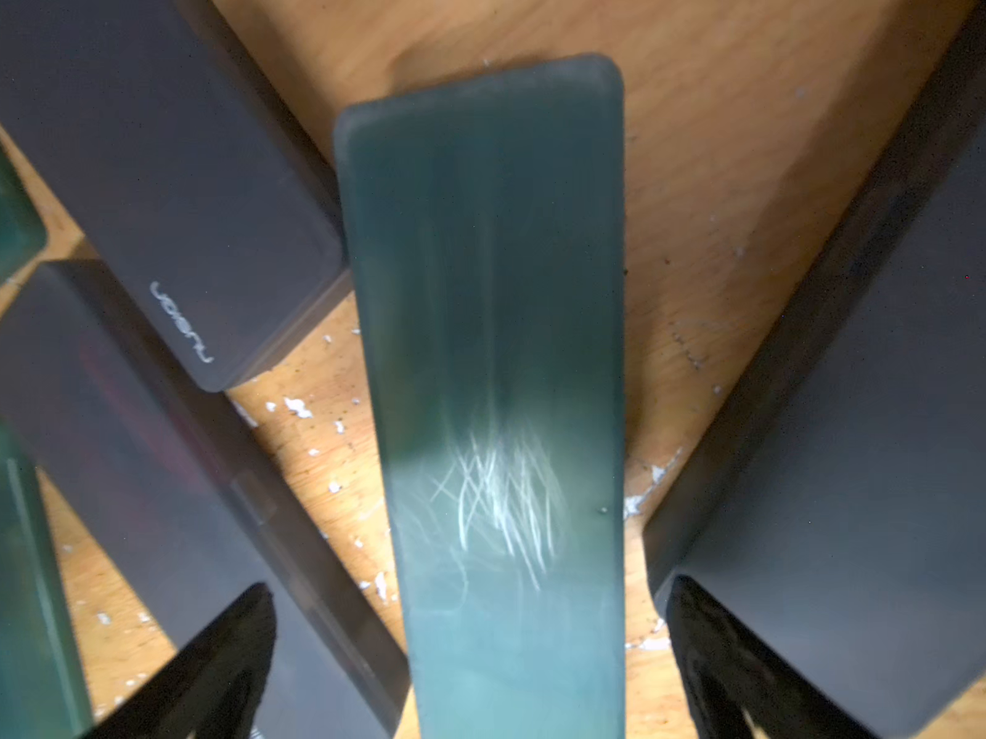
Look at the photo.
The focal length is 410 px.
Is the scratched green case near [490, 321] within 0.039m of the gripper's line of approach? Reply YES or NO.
NO
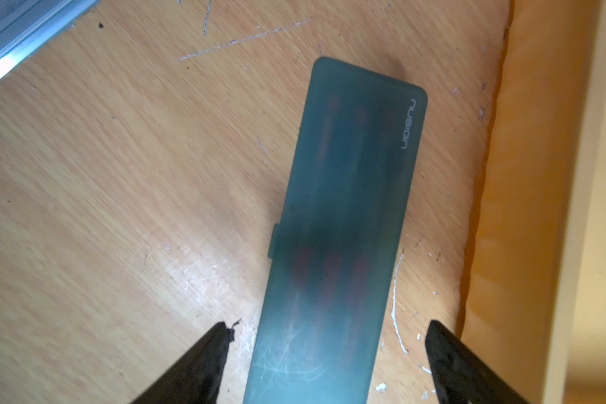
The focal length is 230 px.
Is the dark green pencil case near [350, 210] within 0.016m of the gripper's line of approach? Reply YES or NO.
NO
